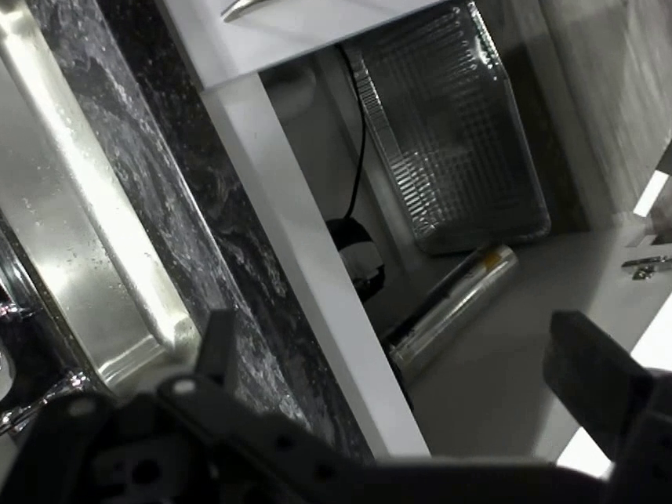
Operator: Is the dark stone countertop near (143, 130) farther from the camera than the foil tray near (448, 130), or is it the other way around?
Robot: foil tray
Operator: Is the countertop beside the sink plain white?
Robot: No, it is dark with pale veining.
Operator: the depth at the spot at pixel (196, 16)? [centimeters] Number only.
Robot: 39.7
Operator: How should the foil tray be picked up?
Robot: Grip it gently by its rim, as thin foil bends easily.
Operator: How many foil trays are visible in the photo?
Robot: One
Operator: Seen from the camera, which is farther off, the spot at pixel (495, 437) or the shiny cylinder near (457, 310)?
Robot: shiny cylinder near (457, 310)
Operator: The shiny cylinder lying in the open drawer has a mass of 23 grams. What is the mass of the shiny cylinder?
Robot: 23 grams
